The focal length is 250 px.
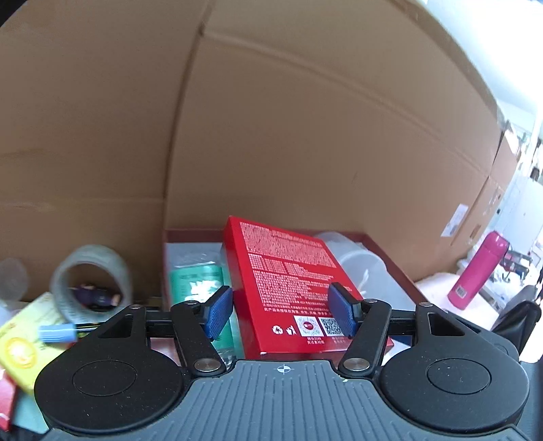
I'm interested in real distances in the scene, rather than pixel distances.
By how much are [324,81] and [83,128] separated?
228 mm

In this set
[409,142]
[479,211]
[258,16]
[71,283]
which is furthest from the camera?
[479,211]

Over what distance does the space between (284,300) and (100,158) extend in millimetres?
195

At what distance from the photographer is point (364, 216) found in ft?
1.170

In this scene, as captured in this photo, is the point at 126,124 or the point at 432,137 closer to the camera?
the point at 126,124

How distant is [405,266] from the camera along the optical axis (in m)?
0.515

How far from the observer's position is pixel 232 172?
0.240 metres

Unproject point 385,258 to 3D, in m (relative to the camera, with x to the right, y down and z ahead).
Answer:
(0.147, 0.038, 0.336)

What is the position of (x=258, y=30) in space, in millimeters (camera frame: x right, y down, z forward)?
(-20, -173, 167)

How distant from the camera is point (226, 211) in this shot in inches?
10.36

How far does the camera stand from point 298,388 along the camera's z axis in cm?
5.4

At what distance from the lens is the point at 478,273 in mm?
438

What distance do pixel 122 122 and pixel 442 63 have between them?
0.405 metres

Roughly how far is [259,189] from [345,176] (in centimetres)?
10.9

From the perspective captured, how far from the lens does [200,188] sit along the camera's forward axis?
0.236 metres

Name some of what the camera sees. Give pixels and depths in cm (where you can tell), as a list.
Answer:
- clear plastic tub [360,261]
- tape roll [92,282]: 23.3 cm
- red box [288,288]: 15.3 cm
- green packet [197,288]: 20.4 cm
- cardboard wall [305,136]: 24.7 cm
- dark red tray [390,268]

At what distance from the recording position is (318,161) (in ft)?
0.891

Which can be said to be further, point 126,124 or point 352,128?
point 352,128
